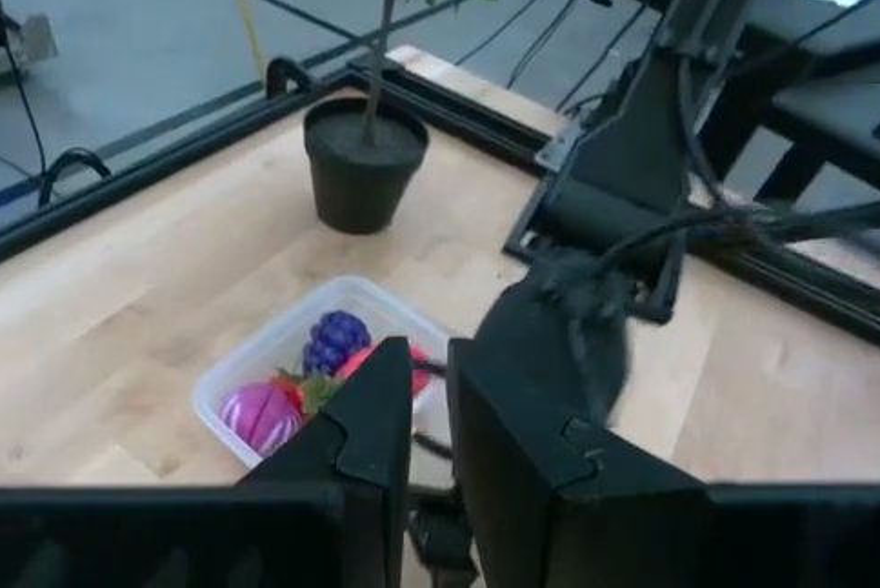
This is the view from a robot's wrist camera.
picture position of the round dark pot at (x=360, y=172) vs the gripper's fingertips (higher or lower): higher
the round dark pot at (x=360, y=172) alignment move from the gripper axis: left: 1.1 inches; down: 1.8 inches
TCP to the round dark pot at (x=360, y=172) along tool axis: 17.0 inches
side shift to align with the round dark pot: left: 1.1 inches
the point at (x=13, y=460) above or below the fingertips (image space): below
